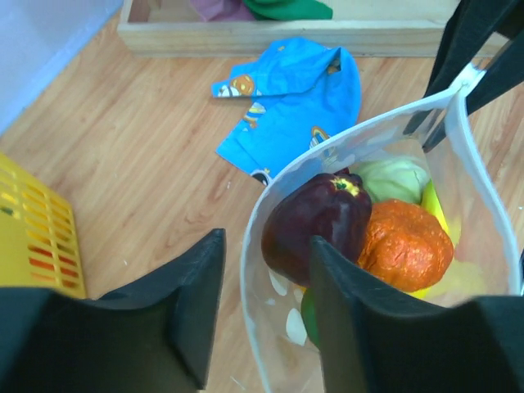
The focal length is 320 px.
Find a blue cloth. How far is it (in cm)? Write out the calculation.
Location: (303, 83)
Opposite edges: (219, 146), (351, 57)
Apparent span = √((351 - 219)² + (146 - 57)²) = 159 px
Physical span ≈ 20.6 cm
Distance from the camera = focal length × physical span / apparent span = 320 × 20.6 / 159 = 41.5 cm
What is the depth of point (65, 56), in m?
0.524
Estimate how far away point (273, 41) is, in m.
0.453
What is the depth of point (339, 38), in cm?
44.9
